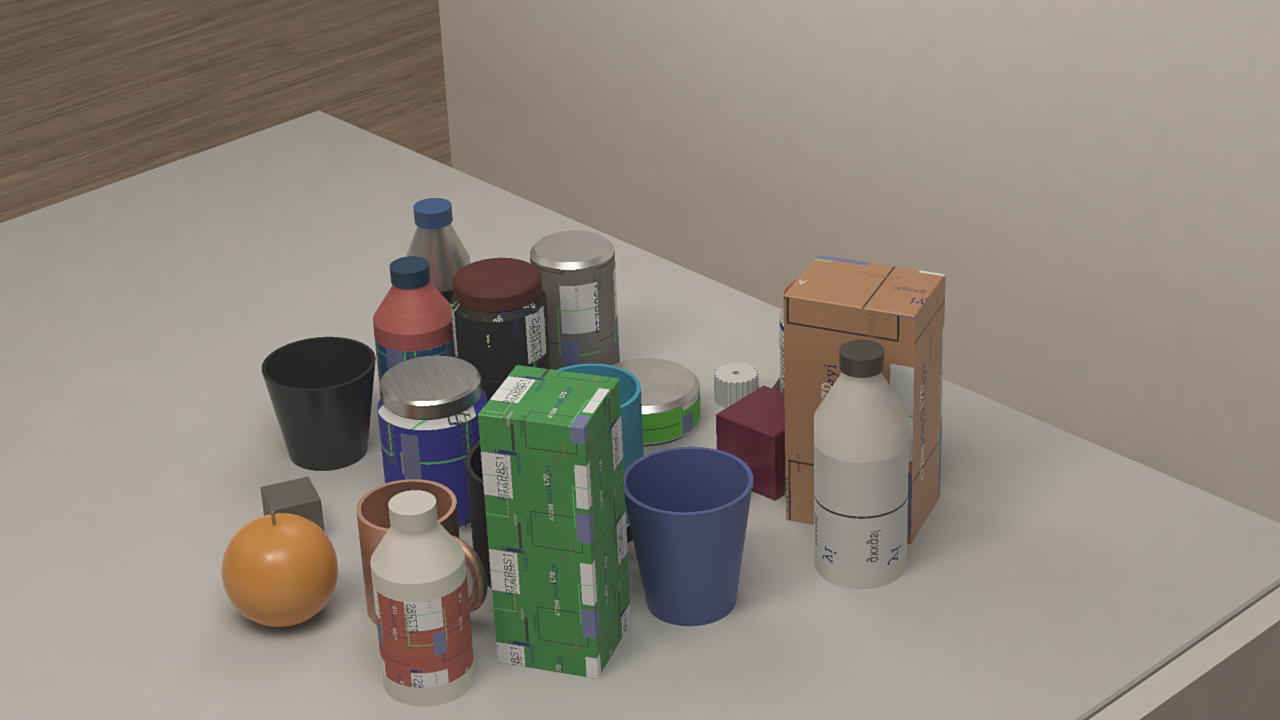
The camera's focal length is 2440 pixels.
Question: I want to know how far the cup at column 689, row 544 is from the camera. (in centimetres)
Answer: 160

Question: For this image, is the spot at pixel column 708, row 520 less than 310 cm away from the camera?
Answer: Yes.

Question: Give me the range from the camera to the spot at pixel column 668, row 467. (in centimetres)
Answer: 166

